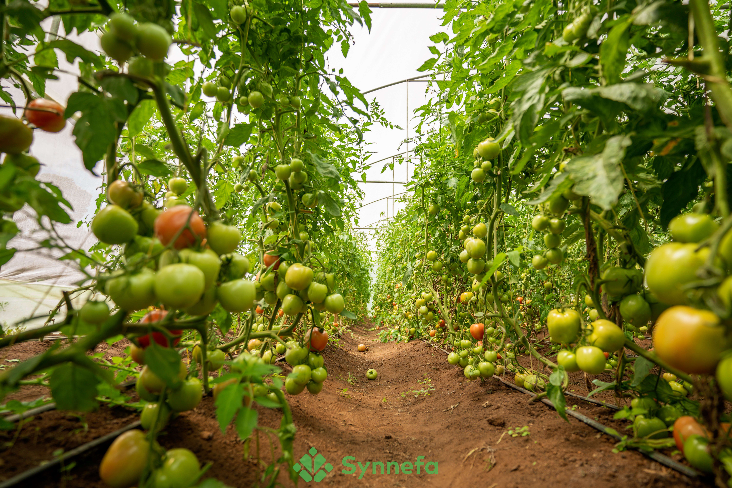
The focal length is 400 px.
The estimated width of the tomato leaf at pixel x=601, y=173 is 6.8 centimetres.
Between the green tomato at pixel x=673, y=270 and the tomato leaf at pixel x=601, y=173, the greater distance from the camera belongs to the tomato leaf.
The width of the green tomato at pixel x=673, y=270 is 6.2 centimetres.
